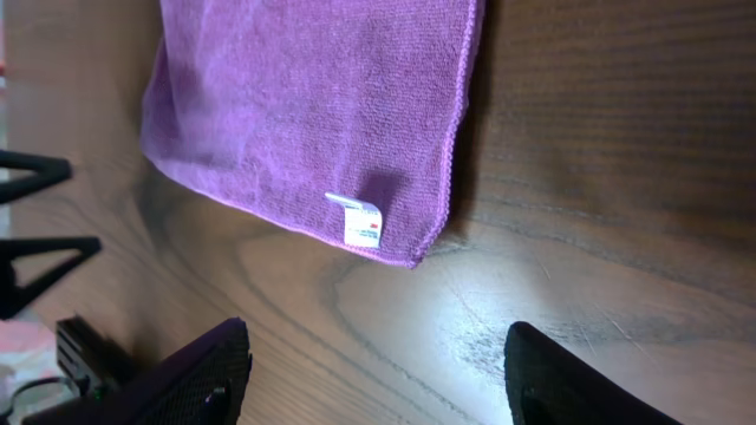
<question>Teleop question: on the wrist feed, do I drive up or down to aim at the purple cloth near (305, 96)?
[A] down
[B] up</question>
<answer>[B] up</answer>
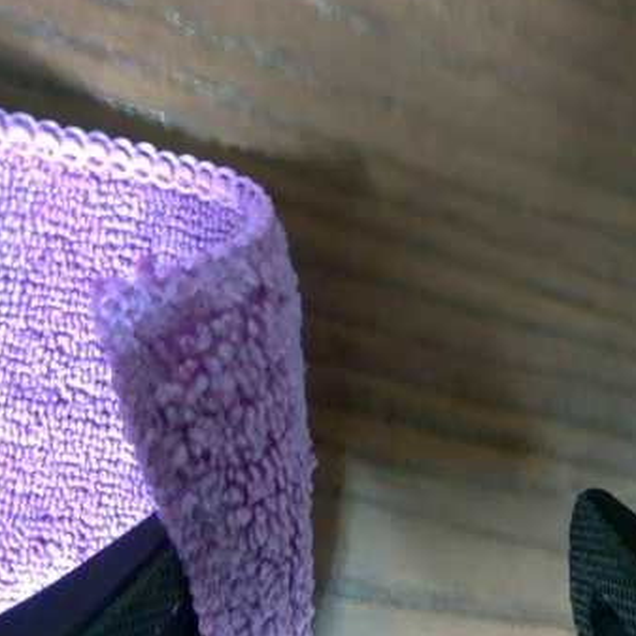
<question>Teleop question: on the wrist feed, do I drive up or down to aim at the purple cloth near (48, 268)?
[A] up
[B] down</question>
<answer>[A] up</answer>
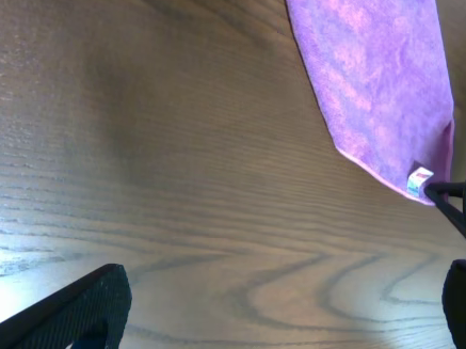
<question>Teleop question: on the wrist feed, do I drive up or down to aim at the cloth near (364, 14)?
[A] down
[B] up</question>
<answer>[B] up</answer>
